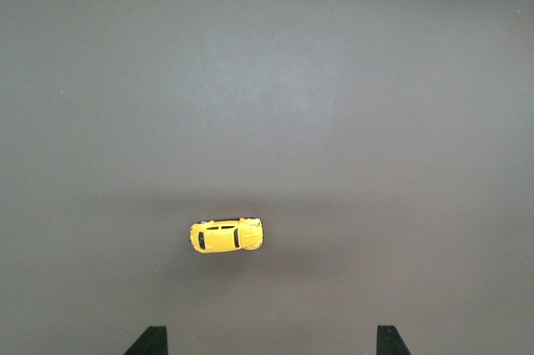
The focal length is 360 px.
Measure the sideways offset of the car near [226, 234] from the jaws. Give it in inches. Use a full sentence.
The side offset from the fingertips to the car near [226, 234] works out to 3.5 inches to the left.
